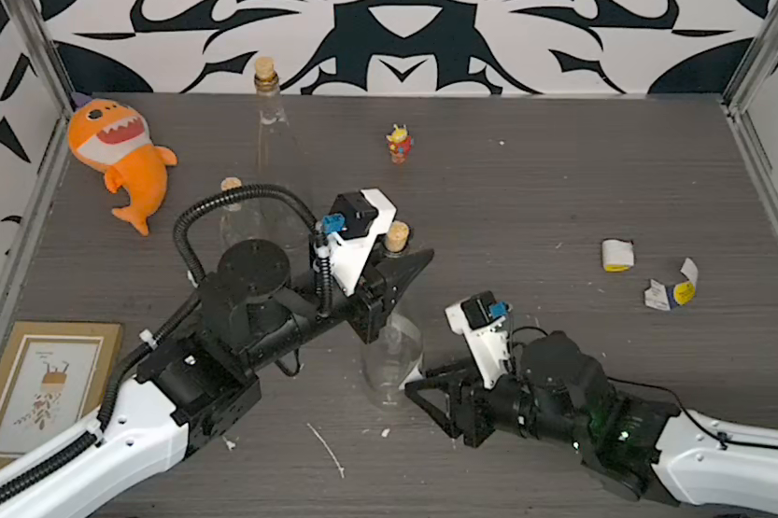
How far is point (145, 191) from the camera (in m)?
1.05
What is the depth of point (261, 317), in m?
0.56
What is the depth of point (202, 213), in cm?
48.2
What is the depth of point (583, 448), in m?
0.64
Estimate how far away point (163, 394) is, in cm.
54.1
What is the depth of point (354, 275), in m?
0.61
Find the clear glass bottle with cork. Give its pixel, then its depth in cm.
(270, 163), 90.6 cm
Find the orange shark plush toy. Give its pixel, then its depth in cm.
(134, 167), 106.3 cm
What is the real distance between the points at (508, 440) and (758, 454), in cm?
23.8
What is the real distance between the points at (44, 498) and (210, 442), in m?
0.13
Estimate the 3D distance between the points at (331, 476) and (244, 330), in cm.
37.8
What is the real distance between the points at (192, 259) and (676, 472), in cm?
43.3
